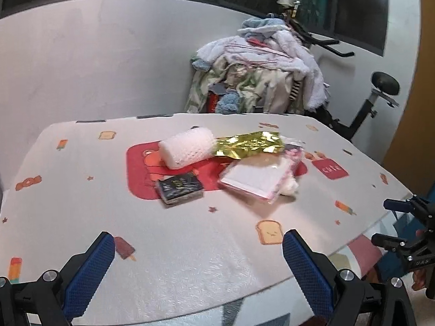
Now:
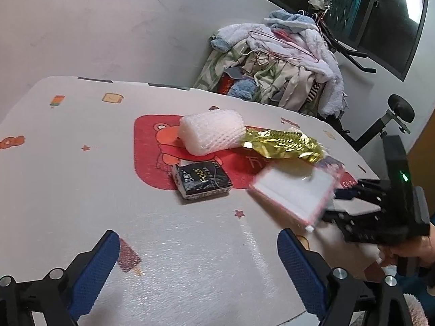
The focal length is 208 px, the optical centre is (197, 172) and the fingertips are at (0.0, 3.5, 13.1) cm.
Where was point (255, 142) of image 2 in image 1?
[225, 149]
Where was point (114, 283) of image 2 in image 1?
[115, 267]
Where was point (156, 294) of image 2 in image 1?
[146, 274]
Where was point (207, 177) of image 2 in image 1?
[183, 184]
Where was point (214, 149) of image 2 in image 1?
[189, 162]
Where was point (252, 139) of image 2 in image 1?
[222, 148]
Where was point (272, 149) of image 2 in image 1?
[240, 151]
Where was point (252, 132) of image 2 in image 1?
[222, 142]
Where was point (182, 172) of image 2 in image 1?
[162, 184]
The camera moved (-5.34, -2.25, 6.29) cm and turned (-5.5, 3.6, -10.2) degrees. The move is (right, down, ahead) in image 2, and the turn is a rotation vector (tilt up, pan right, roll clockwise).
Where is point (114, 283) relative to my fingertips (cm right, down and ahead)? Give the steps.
In image 1: (115, 267)
Lens distortion: too large to triangulate
Depth by eye: about 14.8 cm
Right of the camera: about -7.0 cm
Down from the camera: about 9.4 cm
Offset = (right, down, depth) - fingertips = (-7.0, 9.4, 14.8) - (0.0, 3.5, 13.1) = (-7.0, 5.9, 1.7) cm
Between the fingers? no
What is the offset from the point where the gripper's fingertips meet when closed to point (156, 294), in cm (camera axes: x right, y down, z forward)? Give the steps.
In image 1: (146, 274)
Lens distortion: too large to triangulate
Depth by eye: about 15.2 cm
Right of the camera: about -3.4 cm
Down from the camera: about 10.4 cm
Offset = (right, down, depth) - fingertips = (-3.4, 10.4, 15.2) - (0.0, 3.5, 13.1) = (-3.4, 6.9, 2.1) cm
Between the fingers? no
